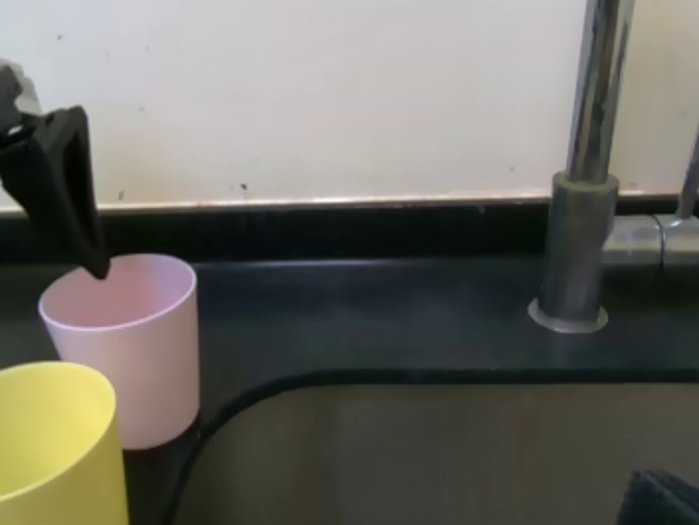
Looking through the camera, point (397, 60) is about 45.1 centimetres away.
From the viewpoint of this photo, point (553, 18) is 43.9 centimetres away.
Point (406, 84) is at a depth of 45.8 centimetres.
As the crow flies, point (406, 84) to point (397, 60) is 1.8 centimetres.
